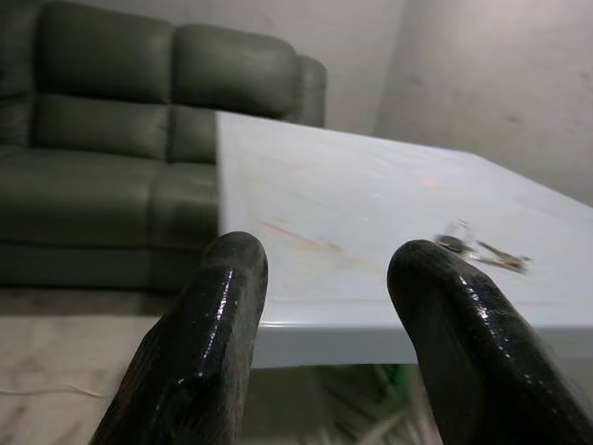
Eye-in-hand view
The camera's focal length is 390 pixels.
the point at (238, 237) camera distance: 3.8 in.
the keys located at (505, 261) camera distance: 17.5 in.
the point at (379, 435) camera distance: 32.8 in.
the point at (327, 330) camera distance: 11.2 in.
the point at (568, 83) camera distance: 37.8 in.
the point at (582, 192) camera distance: 35.9 in.
